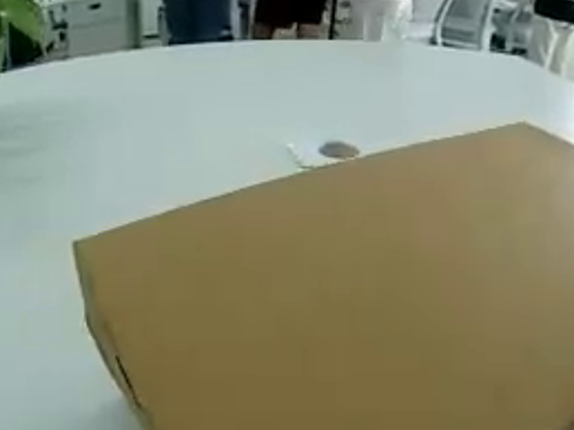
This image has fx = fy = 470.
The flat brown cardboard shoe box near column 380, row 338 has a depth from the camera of 12.4 cm.
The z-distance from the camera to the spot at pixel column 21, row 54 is 362.2 cm.
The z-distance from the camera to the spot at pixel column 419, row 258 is 15.4 cm.
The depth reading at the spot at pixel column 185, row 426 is 10.1 cm.
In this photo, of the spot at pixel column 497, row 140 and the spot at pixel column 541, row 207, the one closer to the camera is the spot at pixel column 541, row 207.
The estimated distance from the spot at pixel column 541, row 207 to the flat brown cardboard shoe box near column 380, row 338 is 11.5 cm.
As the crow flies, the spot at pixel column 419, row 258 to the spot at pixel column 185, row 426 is 9.5 cm.
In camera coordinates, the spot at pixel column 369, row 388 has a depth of 10.9 cm.
